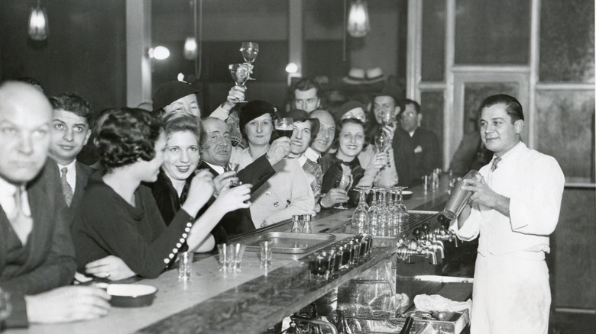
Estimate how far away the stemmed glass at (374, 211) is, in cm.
416.8
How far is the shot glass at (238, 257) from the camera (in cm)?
287.5
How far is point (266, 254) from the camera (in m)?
2.969
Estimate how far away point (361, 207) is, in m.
4.125
